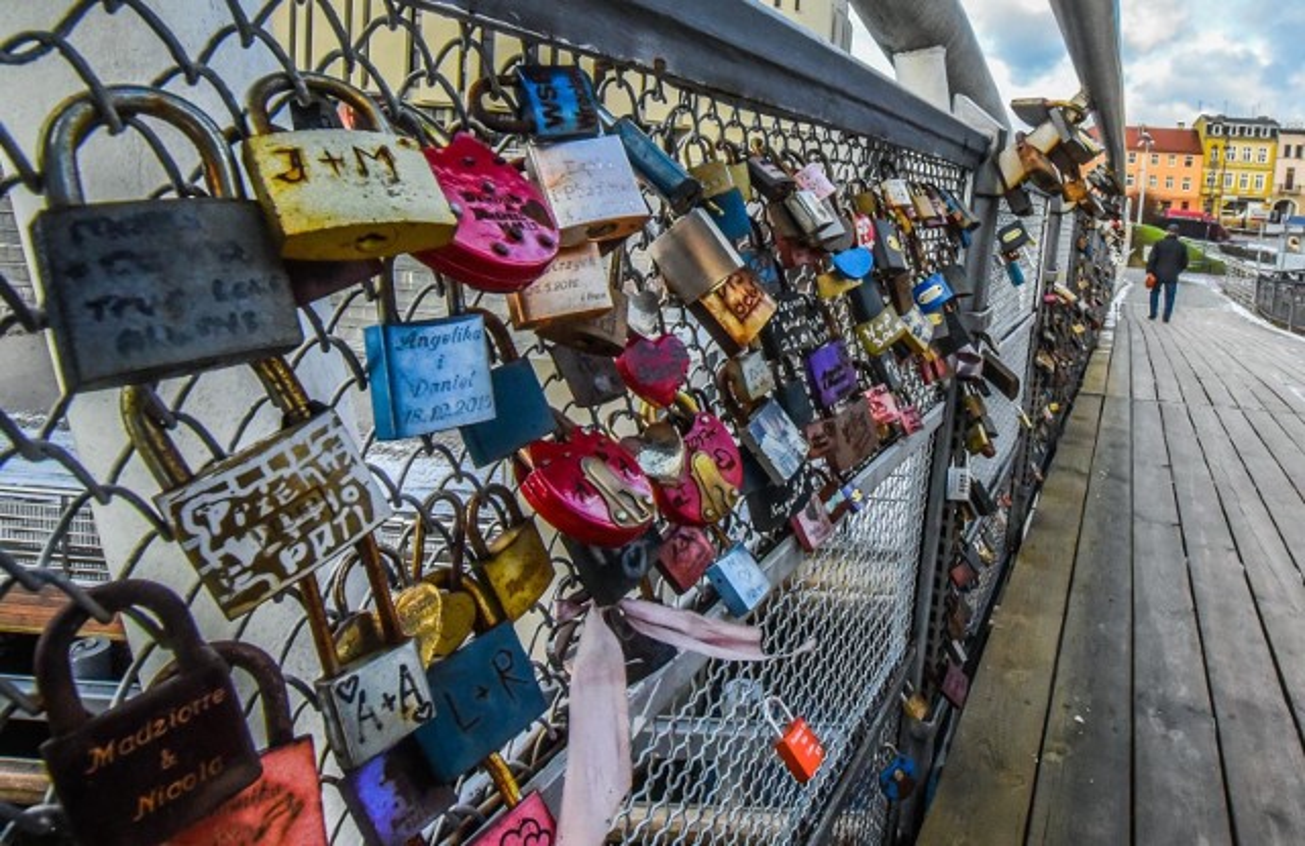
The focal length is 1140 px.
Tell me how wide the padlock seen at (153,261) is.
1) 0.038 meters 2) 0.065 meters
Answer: 2) 0.065 meters
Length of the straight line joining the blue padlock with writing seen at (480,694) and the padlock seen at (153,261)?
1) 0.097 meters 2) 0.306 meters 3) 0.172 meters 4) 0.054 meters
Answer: 3) 0.172 meters
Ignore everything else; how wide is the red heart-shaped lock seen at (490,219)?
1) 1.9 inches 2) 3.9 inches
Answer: 1) 1.9 inches
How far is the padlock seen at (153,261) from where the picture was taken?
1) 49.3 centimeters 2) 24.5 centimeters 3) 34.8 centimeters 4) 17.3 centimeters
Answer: 2) 24.5 centimeters
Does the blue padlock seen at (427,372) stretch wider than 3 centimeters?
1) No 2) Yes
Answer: 2) Yes
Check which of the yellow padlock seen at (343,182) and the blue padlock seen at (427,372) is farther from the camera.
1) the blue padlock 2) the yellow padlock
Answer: 1) the blue padlock
